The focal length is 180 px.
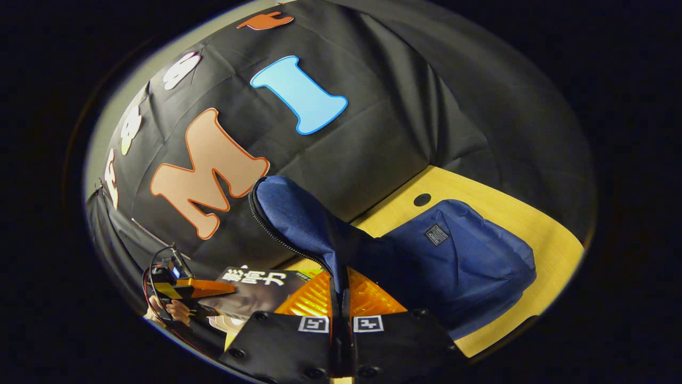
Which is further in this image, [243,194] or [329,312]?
[243,194]

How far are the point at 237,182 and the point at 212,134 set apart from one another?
180 mm

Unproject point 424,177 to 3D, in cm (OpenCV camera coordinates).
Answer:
(27.5, -7.2, 51.2)

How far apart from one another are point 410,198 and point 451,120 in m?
0.347

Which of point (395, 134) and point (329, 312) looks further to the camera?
point (395, 134)

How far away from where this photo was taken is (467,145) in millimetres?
468

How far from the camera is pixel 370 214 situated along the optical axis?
53.5 centimetres

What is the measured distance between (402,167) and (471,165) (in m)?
0.274

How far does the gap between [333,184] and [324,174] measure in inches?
1.55

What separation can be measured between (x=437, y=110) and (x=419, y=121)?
9.9 centimetres

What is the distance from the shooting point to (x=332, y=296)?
0.306ft

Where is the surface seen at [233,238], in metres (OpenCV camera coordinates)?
(-0.363, 0.159, 0.480)

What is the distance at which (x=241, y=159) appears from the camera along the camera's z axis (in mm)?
395

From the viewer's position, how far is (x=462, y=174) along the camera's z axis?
18.47 inches

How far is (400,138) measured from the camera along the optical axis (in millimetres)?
452

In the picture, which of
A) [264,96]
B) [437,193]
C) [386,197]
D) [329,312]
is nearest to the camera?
[329,312]

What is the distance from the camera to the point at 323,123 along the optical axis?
40.2 cm

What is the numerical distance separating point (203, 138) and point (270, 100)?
0.228m

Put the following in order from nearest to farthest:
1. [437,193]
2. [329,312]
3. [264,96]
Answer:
[329,312] < [264,96] < [437,193]

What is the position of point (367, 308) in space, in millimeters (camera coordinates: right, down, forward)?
(16, 75, 81)

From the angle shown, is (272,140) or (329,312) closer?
(329,312)

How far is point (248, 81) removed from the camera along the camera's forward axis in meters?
0.321

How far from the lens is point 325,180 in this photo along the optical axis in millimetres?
457
